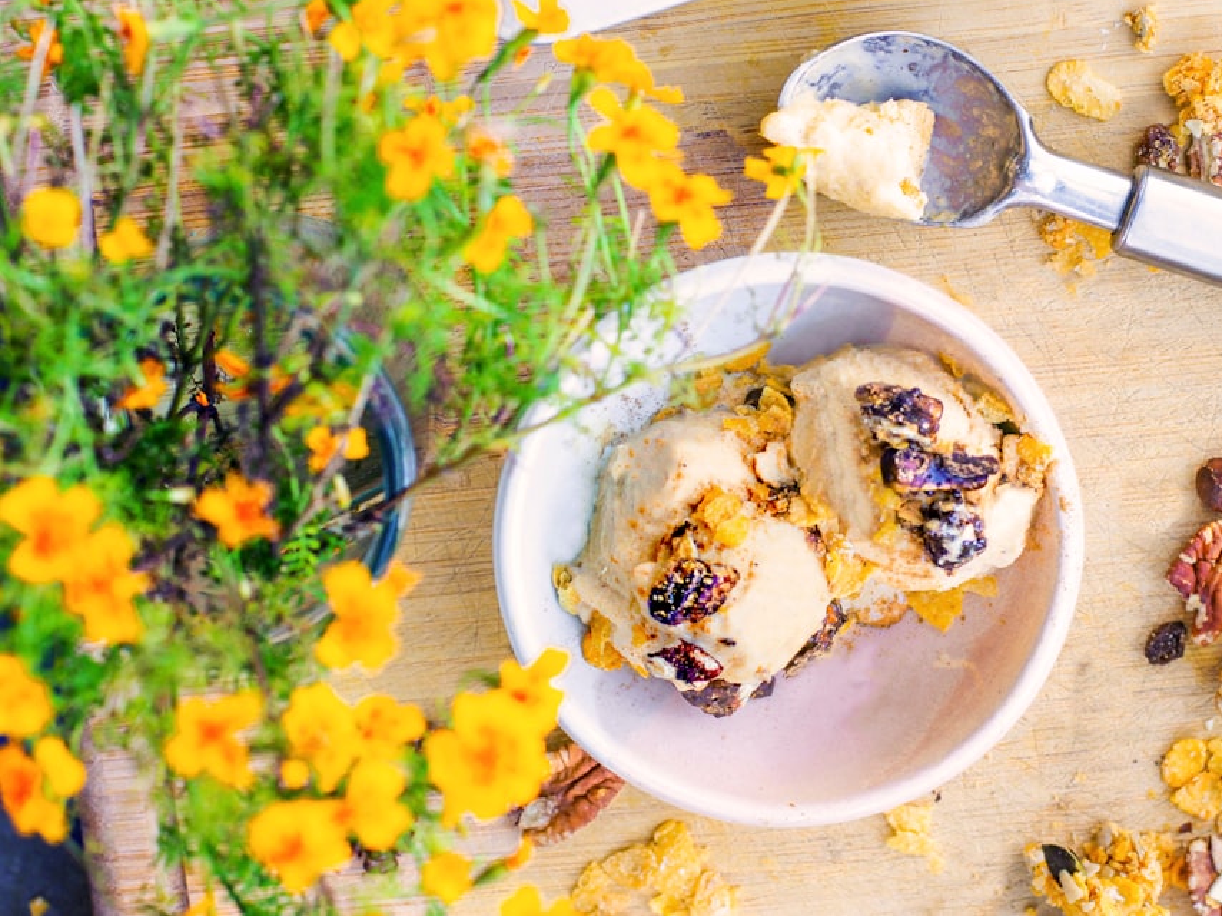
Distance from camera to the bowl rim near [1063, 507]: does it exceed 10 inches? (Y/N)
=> Y
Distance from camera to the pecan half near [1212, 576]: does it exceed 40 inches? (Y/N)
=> N
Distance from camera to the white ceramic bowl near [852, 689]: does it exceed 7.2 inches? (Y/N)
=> Y
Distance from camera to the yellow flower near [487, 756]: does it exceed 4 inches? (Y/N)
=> Y
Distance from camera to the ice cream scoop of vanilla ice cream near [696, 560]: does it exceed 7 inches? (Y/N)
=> Y
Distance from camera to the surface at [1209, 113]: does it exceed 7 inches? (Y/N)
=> Y
